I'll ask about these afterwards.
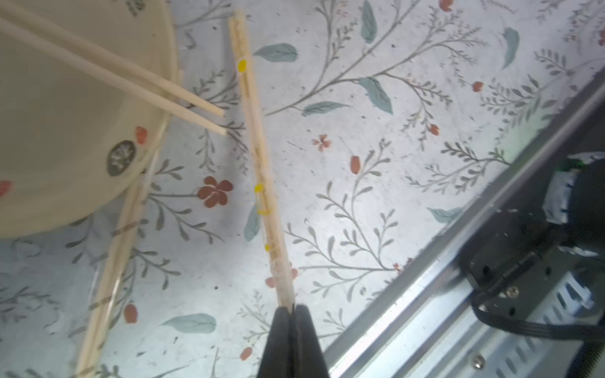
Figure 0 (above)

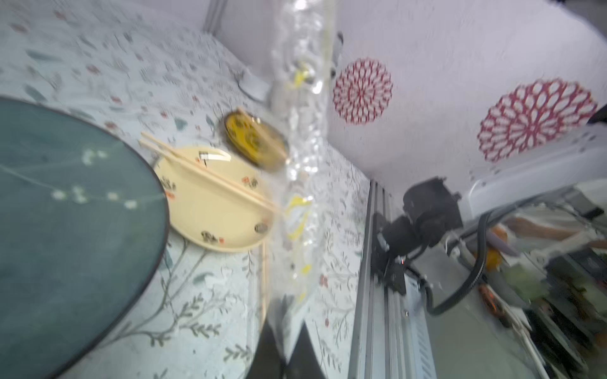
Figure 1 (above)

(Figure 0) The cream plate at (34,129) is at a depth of 4.9 in.
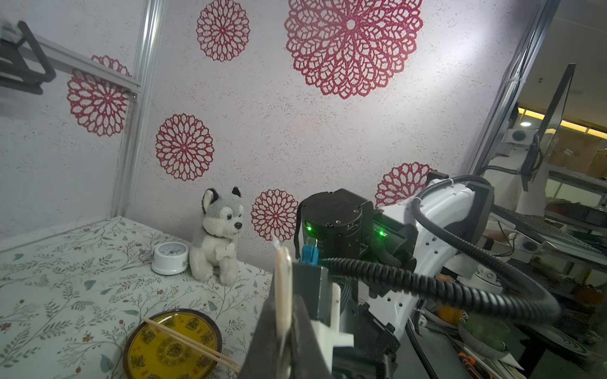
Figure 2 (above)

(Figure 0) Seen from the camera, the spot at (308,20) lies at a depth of 5.7 in.
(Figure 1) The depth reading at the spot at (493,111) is 21.5 in.
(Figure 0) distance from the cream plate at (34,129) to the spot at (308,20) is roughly 6.2 in
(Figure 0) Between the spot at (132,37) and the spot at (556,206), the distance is 11.4 in.
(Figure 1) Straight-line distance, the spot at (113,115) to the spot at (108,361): 9.4 in.
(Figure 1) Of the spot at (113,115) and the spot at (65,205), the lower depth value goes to the spot at (65,205).
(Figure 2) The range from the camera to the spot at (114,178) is 27.6 in.
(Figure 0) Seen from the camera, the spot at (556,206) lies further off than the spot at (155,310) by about 1.7 in.
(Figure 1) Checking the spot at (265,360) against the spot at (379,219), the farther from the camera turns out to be the spot at (379,219).
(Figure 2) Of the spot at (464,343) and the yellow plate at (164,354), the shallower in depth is the yellow plate at (164,354).
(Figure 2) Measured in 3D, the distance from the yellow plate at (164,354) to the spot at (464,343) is 31.0 in.
